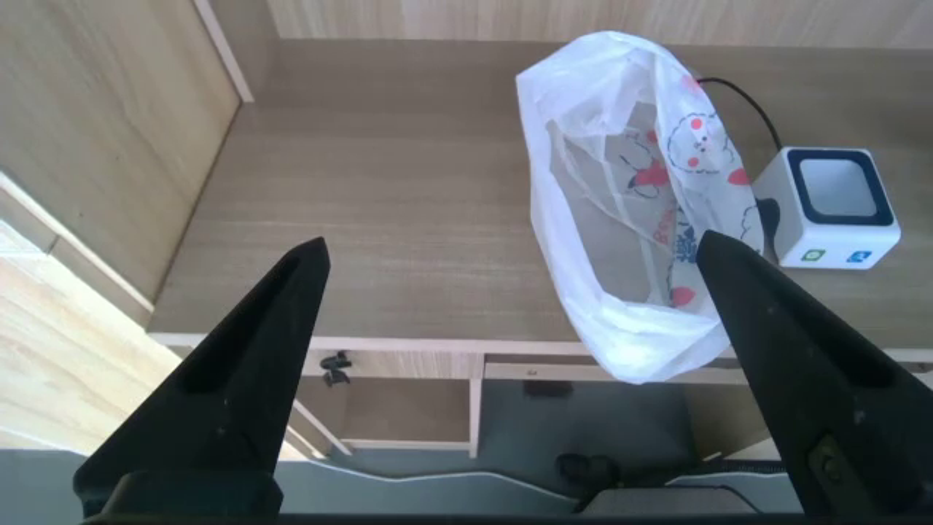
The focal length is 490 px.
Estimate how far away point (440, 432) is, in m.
0.996
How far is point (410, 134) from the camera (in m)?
0.600
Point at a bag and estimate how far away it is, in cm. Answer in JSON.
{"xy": [639, 181], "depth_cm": 55.5}
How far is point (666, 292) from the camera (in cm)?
48.1
